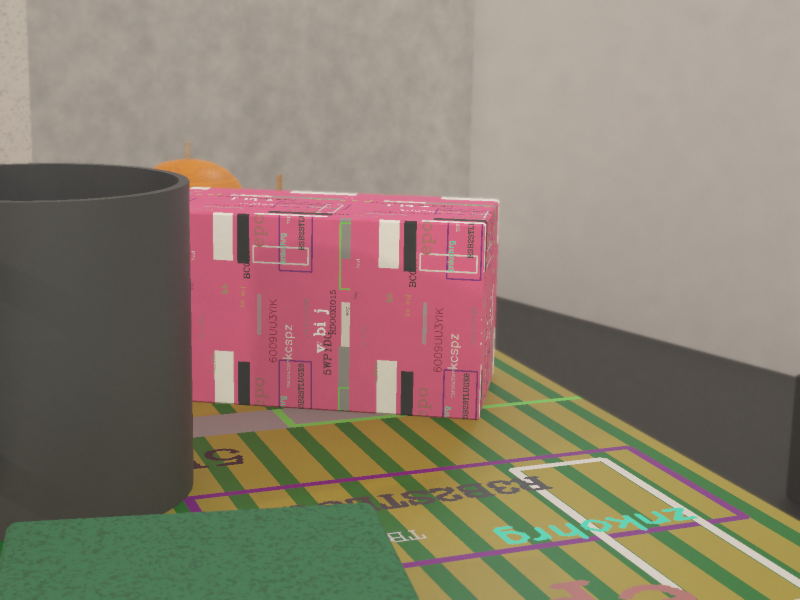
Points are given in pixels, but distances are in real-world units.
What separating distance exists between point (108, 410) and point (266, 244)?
0.428ft

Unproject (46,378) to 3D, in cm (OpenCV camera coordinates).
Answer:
(-9.8, 2.2, 37.1)

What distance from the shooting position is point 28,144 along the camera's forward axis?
2.417m

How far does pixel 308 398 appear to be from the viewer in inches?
19.93

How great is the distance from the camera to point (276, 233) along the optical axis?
49.5 cm

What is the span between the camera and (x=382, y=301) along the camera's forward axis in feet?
1.620

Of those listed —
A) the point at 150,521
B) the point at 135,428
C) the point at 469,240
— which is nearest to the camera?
the point at 150,521

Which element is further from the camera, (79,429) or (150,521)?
(79,429)

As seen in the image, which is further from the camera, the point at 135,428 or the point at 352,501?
the point at 352,501

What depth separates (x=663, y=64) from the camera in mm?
3852

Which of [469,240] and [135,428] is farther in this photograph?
[469,240]

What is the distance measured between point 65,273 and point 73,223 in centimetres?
1.4

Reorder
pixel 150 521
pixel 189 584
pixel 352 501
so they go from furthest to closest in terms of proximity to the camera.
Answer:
pixel 352 501
pixel 150 521
pixel 189 584

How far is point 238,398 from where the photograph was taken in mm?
511

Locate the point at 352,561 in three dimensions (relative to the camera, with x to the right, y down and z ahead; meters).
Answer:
(-0.011, 0.060, 0.309)

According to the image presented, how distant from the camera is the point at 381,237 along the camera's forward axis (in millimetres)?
489

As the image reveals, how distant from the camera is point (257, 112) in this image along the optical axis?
4009 millimetres

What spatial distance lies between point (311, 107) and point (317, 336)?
368.3cm

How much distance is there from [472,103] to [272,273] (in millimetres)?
4084

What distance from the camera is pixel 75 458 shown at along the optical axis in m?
0.379

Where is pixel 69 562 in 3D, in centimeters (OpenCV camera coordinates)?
(-7.5, 6.0, 30.5)

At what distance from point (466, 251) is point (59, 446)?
172 millimetres

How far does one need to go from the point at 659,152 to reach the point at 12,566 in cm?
373.0
